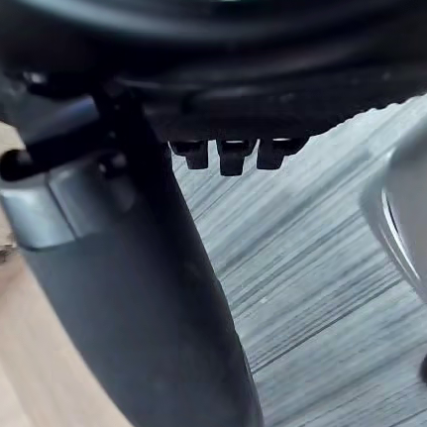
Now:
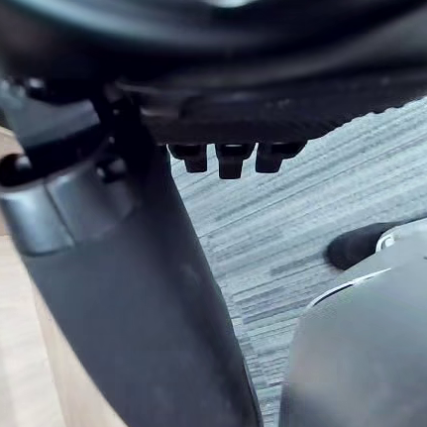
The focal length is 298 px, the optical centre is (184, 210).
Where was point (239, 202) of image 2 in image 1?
hidden
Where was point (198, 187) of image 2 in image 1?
hidden
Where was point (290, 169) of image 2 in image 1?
hidden
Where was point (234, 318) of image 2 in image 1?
hidden
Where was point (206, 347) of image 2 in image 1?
on the gripper
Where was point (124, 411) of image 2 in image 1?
on the gripper
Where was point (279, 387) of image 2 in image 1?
hidden
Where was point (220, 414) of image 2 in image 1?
on the gripper
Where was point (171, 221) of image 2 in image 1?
on the gripper
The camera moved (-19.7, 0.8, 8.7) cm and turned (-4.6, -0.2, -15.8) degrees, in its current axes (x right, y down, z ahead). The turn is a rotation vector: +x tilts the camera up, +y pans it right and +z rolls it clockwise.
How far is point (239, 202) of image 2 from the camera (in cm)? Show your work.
In image 1: hidden, so can't triangulate
Depth by eye ≈ 62.0 cm
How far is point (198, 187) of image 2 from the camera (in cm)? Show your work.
In image 1: hidden, so can't triangulate
Depth by eye ≈ 66.0 cm
